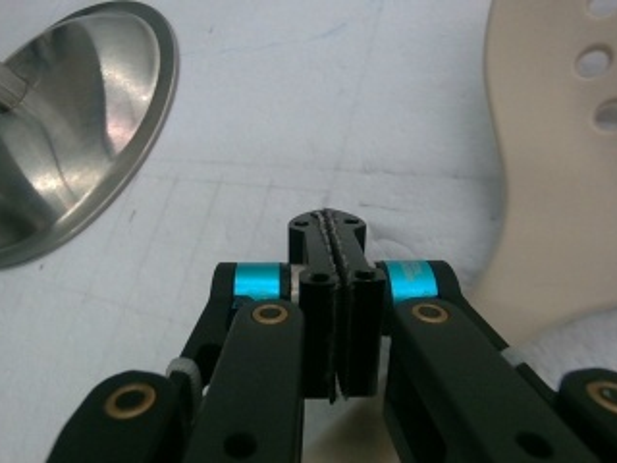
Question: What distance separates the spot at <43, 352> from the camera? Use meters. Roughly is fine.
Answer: Approximately 0.14 m.

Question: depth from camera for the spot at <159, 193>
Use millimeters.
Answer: Approximately 147 mm.

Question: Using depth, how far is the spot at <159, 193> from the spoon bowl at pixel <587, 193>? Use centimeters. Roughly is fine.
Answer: Approximately 12 cm.

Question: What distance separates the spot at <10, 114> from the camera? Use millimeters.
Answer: Approximately 179 mm.

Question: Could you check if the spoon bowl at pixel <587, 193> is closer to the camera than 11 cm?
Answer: Yes.

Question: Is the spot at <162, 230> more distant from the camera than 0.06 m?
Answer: Yes.

